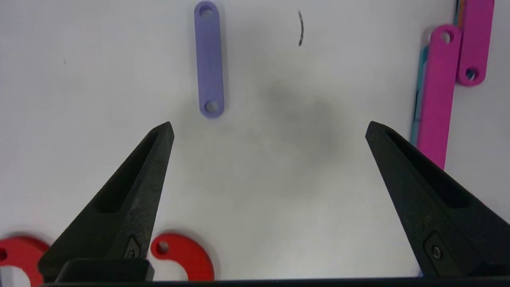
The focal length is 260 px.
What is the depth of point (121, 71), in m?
0.202
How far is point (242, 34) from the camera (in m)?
0.200
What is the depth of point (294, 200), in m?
0.196
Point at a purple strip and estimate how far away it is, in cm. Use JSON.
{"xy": [208, 59], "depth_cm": 19.2}
